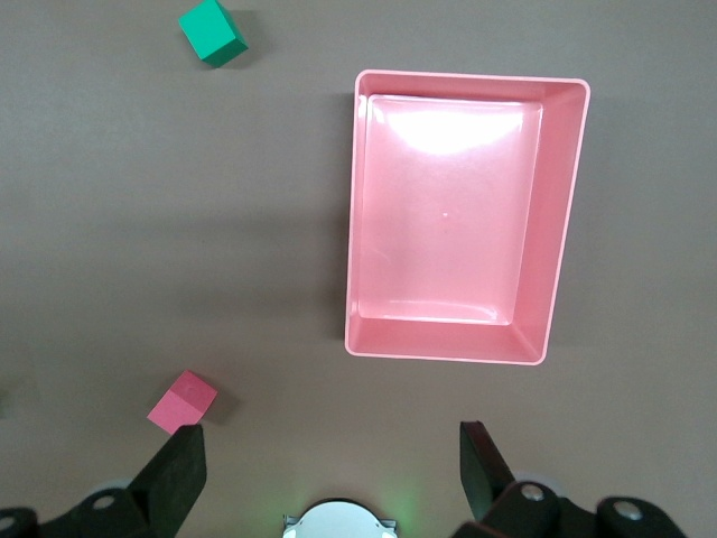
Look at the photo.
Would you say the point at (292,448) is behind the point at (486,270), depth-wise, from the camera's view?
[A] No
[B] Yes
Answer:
B
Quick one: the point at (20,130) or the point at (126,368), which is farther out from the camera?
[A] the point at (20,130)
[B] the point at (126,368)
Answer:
B
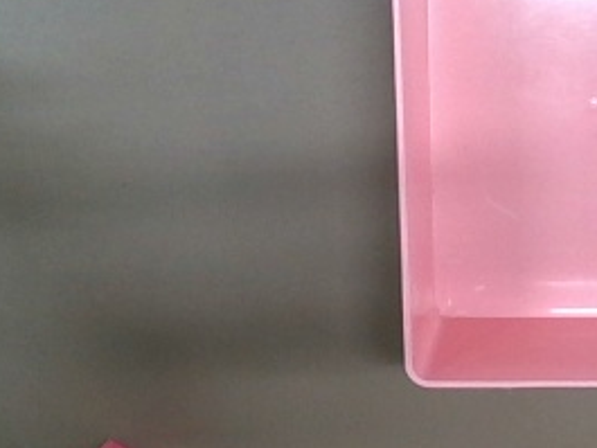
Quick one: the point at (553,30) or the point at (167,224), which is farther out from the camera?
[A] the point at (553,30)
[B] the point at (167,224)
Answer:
B
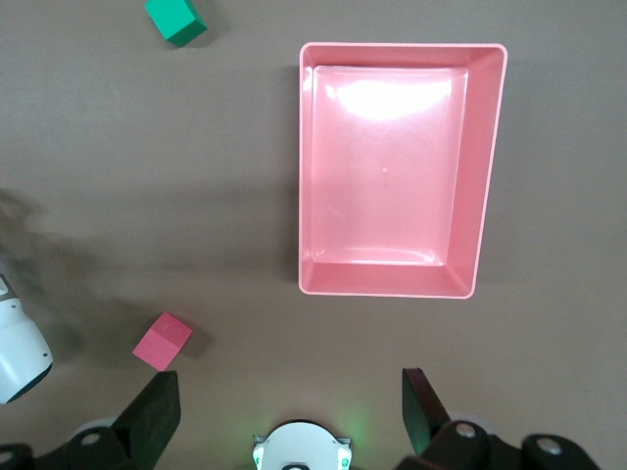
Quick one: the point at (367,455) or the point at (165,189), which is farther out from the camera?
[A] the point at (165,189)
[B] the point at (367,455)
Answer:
B
